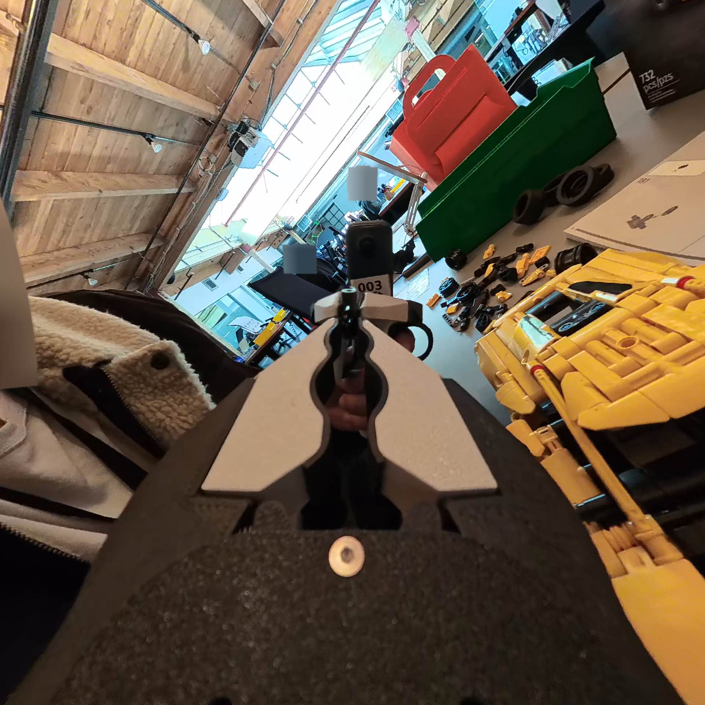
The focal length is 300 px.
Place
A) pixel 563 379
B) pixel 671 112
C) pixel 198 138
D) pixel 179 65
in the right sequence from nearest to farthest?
pixel 563 379
pixel 671 112
pixel 179 65
pixel 198 138

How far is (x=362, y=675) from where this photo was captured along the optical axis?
3.8cm

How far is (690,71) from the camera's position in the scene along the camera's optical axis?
32.3 cm

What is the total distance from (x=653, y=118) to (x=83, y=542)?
708mm

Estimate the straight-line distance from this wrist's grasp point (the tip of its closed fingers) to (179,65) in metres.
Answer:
4.871

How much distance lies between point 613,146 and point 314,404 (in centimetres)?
55.5

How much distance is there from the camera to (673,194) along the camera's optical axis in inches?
9.80

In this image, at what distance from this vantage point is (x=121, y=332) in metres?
0.280

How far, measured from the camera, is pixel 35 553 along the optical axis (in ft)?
0.563

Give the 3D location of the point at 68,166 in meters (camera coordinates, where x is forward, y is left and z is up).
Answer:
(3.160, 3.034, 1.983)

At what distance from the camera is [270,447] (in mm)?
73

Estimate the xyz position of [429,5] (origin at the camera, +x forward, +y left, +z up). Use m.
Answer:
(4.775, -1.242, 5.605)

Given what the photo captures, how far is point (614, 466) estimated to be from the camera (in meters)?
0.122

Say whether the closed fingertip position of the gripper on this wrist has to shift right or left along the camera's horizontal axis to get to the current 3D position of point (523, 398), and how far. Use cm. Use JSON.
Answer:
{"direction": "right", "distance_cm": 9.7}

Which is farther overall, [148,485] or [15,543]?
[15,543]

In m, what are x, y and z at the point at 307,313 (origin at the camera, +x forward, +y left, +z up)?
(1.211, 0.184, 0.160)

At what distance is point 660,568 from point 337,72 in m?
6.866

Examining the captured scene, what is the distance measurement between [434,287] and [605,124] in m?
0.301

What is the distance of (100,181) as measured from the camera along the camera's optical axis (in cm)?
342.1

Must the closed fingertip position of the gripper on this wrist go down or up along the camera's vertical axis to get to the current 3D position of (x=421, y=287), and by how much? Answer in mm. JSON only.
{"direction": "up", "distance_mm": 116}

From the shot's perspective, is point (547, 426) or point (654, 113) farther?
point (654, 113)

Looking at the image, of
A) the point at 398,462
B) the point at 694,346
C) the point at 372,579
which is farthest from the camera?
the point at 694,346

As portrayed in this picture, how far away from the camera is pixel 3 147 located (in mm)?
2111

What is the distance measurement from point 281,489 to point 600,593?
5.9 cm

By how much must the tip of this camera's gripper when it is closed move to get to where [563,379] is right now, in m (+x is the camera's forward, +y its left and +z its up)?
(-0.020, -0.095, -0.027)

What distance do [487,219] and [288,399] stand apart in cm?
51.9

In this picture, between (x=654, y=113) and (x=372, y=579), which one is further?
(x=654, y=113)
